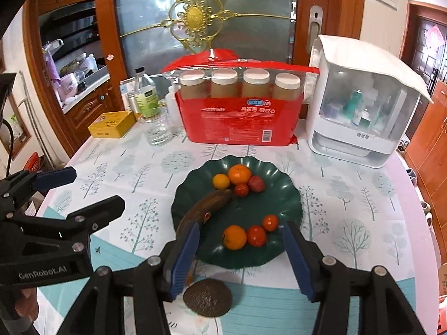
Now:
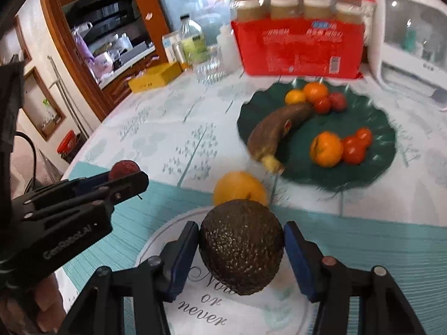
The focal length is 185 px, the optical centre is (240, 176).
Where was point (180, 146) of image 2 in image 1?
[131, 217]
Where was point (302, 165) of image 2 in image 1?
[216, 247]
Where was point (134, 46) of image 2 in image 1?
[99, 67]
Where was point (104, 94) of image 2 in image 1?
[67, 119]
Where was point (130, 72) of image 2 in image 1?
[92, 96]
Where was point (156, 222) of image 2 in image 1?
hidden
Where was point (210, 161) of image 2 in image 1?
[153, 235]
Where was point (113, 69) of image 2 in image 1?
[77, 93]
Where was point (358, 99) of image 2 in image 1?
[278, 177]
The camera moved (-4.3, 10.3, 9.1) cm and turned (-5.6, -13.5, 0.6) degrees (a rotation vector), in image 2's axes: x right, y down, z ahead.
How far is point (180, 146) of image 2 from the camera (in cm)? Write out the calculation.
Same point in image 1: (131, 217)
Lens distortion: too large to triangulate
Depth ≈ 29.5 cm
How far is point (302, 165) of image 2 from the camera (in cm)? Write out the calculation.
Same point in image 1: (216, 247)
Lens distortion: too large to triangulate
Depth ≈ 21.5 cm
